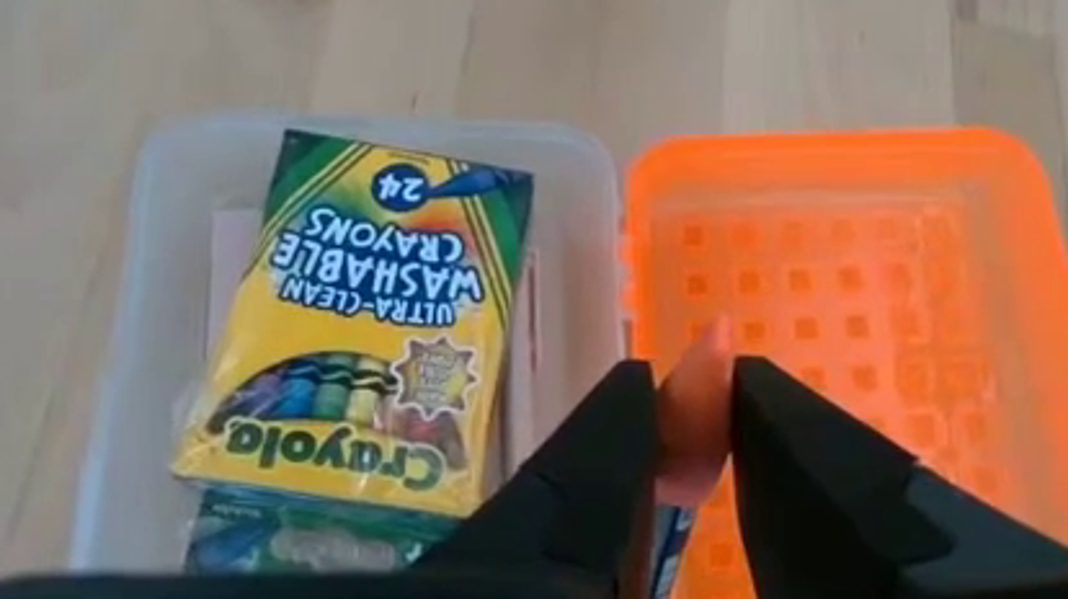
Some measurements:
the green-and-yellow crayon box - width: 7 cm.
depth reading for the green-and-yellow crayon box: 20 cm.
